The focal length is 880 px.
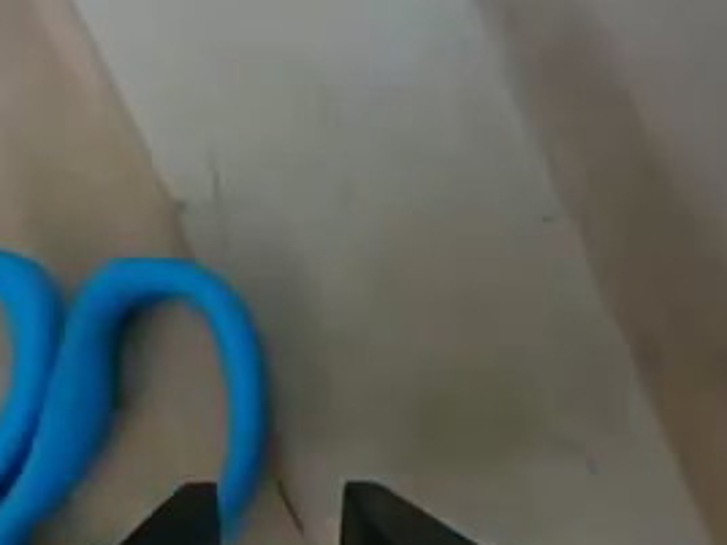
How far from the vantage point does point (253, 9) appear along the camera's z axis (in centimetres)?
11.6

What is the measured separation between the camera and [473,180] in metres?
0.118

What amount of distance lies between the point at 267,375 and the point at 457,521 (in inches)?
1.28

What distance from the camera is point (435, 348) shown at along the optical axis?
119 millimetres

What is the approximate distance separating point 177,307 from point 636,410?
0.062 m

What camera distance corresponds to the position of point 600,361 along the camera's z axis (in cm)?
12.0

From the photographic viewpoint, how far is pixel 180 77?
116 mm

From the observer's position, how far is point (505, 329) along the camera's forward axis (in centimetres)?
11.9

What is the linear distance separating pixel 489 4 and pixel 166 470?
0.242 feet

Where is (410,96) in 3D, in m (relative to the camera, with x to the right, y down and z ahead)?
(0.005, -0.022, 0.117)

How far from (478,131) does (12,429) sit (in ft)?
0.237

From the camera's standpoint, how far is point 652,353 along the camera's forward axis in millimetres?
120

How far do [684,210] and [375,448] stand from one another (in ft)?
0.160

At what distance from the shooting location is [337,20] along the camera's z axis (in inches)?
4.59

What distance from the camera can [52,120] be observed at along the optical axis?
4.55 inches

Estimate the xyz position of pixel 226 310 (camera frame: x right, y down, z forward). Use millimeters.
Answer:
(-18, 5, 111)

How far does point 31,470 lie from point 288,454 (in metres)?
0.035

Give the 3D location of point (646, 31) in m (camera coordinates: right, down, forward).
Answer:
(0.034, -0.029, 0.118)
